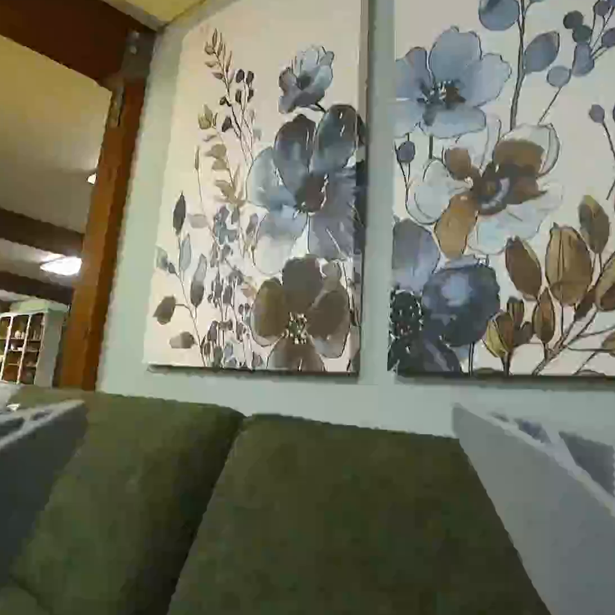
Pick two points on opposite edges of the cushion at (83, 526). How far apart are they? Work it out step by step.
Real span ≈ 43.5 cm
Endpoints: (51, 610), (133, 397)
Span in pixels = √((133 − 51)² + (610 − 397)²) = 228 px
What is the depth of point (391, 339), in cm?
112.5
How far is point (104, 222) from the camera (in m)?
2.091
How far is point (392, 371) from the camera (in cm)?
110.8
